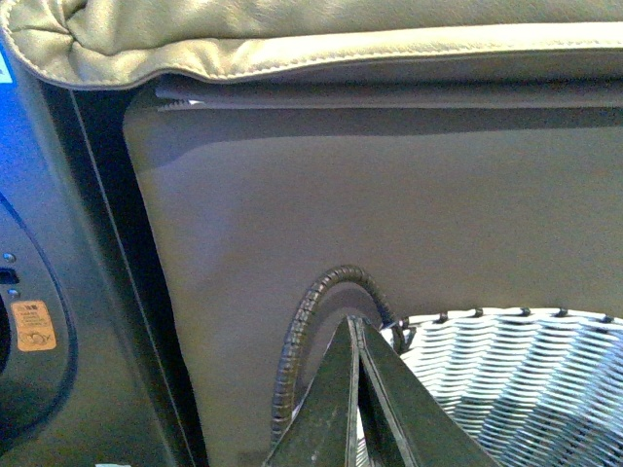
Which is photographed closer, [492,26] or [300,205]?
[492,26]

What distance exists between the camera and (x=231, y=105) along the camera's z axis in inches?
9.89

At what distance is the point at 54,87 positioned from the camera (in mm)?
232

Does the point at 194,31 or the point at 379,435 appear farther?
the point at 194,31

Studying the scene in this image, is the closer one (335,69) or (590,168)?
(335,69)

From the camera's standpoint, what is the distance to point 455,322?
1.070 feet

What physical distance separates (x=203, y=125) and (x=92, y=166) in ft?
0.28

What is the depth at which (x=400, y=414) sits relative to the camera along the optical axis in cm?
6.6

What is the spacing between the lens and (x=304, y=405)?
68mm

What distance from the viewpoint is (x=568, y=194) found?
11.02 inches

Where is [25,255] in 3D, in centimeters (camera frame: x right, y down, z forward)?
(-22.1, 1.3, 29.5)

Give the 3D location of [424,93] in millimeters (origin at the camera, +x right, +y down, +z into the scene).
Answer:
(72, -92, 247)

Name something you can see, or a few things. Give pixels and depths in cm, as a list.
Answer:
- white basket [507,380]: 37.6 cm
- beige cushion [292,34]: 21.7 cm

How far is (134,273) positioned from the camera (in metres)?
0.32

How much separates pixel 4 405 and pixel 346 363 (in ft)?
1.58

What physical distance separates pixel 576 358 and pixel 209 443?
1.333ft

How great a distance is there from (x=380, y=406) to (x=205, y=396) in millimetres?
386

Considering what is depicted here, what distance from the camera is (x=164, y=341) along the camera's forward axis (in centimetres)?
37.3
